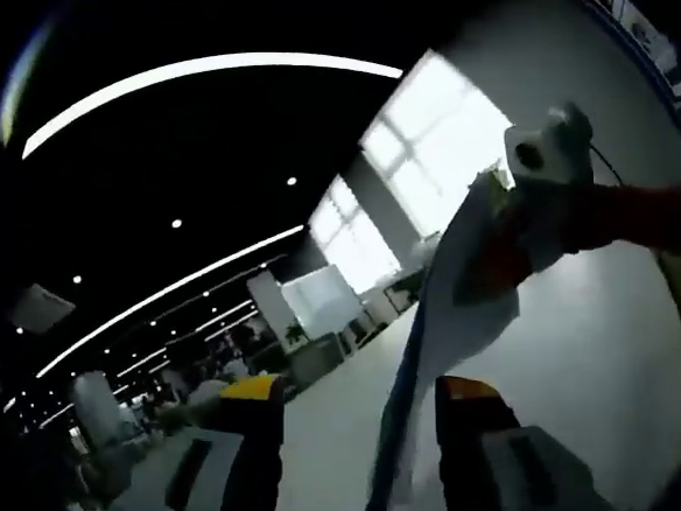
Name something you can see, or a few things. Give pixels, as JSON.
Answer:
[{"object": "papers", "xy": [449, 305]}, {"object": "red sleeve", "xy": [640, 215]}]

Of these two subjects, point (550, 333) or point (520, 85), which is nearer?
point (550, 333)

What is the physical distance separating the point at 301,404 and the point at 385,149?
2930 millimetres

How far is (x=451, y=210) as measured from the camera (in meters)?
2.53

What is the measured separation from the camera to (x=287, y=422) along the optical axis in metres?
0.68

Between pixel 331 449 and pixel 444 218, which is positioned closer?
pixel 331 449

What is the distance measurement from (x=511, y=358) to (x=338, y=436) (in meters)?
0.41

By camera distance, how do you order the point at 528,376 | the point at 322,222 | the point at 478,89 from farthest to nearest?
1. the point at 322,222
2. the point at 478,89
3. the point at 528,376

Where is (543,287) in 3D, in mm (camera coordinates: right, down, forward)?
(522, 78, 470)

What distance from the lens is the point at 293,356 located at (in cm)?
136.3

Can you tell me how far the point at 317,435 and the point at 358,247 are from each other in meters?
3.64

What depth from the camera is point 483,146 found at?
1976 mm

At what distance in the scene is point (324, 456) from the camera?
389 mm

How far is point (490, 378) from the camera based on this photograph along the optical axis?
338mm

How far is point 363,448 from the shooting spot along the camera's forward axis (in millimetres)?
360

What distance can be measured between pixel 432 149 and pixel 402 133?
1.425 ft

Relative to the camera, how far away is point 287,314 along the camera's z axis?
221.28 inches

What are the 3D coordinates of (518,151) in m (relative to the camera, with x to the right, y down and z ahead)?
(0.149, -0.092, 0.155)
